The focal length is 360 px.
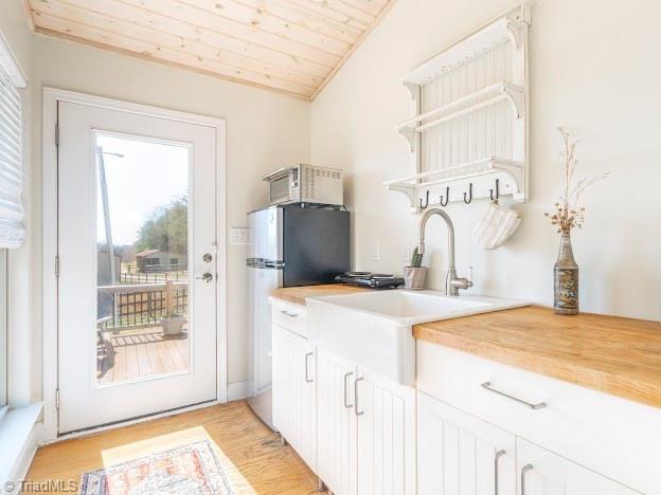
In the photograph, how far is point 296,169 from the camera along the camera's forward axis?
2203mm

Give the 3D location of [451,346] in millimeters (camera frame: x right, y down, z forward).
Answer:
(327, 267, 957)

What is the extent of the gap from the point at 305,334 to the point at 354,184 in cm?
120

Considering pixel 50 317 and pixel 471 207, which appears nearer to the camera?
pixel 471 207

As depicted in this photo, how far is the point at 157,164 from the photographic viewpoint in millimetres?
2396

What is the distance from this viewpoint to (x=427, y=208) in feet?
6.09

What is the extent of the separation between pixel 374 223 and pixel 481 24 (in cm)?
117

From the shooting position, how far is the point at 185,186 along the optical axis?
248 centimetres

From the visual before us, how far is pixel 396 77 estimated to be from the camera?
212 cm

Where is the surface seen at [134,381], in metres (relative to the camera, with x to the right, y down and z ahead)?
(-1.28, 0.87, 2.31)

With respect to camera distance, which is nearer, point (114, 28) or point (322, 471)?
point (322, 471)

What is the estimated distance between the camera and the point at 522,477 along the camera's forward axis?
0.81 metres

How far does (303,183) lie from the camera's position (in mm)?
2211

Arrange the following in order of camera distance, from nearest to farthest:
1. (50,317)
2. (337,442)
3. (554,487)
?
(554,487) → (337,442) → (50,317)

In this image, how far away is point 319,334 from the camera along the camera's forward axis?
1.45 metres

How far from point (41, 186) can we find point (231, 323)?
1.42 meters

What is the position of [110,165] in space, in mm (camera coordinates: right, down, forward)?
(-1392, -520, 2248)

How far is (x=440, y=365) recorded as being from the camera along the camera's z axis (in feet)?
3.33

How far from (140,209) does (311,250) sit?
1163 millimetres

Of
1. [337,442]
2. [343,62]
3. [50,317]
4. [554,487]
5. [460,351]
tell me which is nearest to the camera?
[554,487]

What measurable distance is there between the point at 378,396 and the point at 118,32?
2.46 meters

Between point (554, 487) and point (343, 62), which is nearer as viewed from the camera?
point (554, 487)

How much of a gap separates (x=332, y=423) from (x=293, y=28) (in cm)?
226
